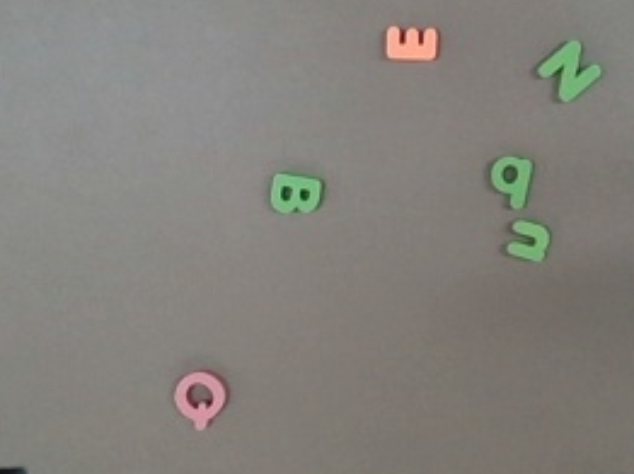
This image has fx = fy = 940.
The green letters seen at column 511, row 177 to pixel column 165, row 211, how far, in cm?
22.7 cm

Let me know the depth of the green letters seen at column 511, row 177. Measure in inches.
23.8 in

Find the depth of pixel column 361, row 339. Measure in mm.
626 mm

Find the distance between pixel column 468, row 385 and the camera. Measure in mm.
626 mm

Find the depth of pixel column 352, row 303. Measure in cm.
62.3 cm

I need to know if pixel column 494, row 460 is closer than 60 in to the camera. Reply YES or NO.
YES

